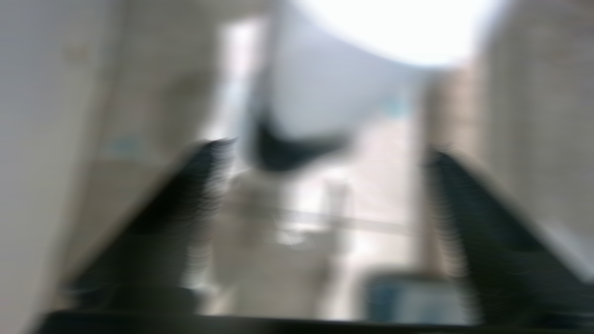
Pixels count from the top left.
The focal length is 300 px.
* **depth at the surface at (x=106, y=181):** 10 inches
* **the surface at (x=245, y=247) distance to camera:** 10 inches
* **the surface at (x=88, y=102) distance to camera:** 10 inches
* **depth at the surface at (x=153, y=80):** 10 inches
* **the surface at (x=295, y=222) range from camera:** 11 inches
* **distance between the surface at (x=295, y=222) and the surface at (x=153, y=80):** 7 inches
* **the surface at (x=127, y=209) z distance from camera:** 10 inches
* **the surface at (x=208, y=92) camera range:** 11 inches
